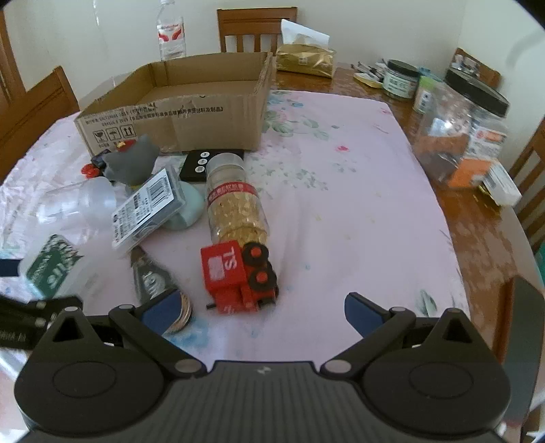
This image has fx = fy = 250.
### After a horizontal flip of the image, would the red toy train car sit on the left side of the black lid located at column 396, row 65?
no

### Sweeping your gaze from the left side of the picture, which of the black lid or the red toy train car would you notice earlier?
the red toy train car

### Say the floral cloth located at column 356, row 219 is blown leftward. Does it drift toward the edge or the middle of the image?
the middle

